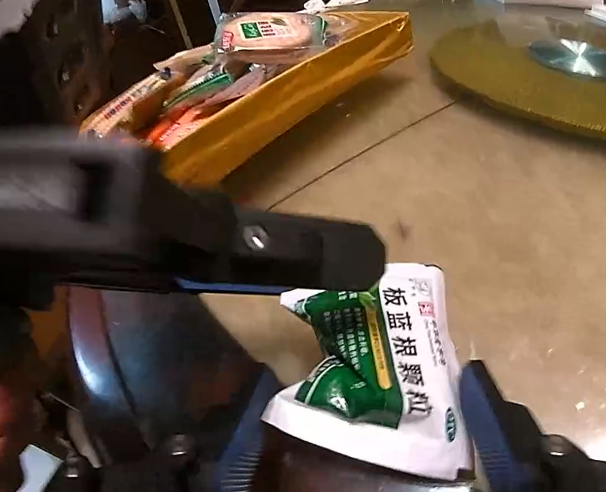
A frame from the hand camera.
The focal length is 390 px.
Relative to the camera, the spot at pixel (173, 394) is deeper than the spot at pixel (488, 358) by four centimetres.
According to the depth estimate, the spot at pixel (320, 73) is twenty-eight centimetres from the camera.
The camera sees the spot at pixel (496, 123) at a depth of twenty-eight centimetres.
